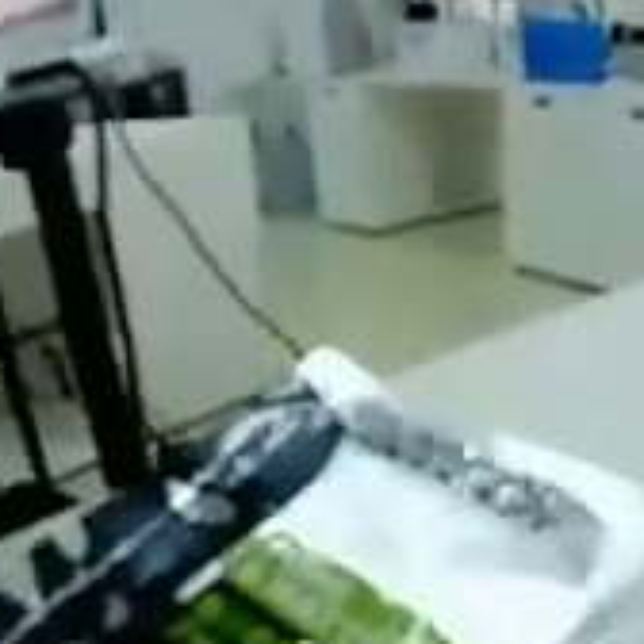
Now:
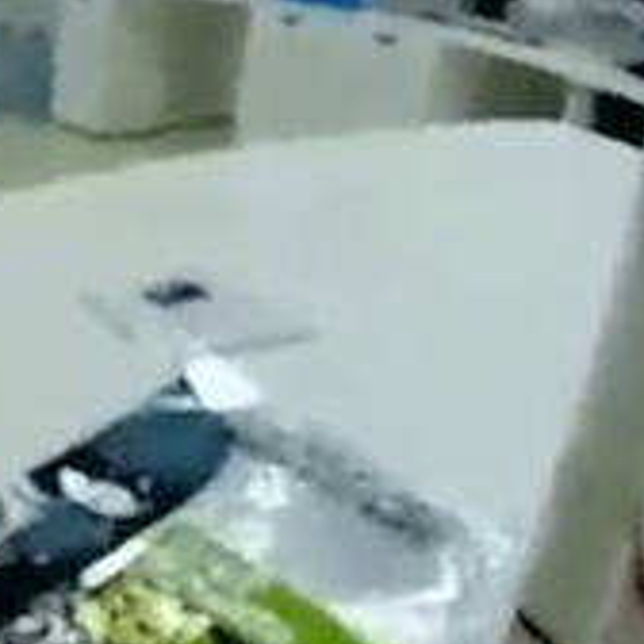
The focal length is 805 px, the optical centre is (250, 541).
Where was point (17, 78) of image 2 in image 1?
[281, 180]
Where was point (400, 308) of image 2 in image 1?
out of view
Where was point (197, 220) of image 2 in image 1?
[571, 419]
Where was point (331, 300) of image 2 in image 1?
out of view
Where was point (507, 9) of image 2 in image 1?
out of view
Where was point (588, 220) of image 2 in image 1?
out of view
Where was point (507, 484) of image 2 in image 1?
out of view
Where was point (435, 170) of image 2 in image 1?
out of view
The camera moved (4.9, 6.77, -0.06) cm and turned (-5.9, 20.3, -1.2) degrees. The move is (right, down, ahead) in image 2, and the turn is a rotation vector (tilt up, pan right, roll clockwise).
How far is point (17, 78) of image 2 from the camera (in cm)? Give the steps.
Same point in image 1: (281, 180)
Lens distortion: too large to triangulate
Depth ≈ 316.6 cm
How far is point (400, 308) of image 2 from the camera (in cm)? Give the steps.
Same point in image 1: out of view, so can't triangulate
Depth ≈ 32.6 cm
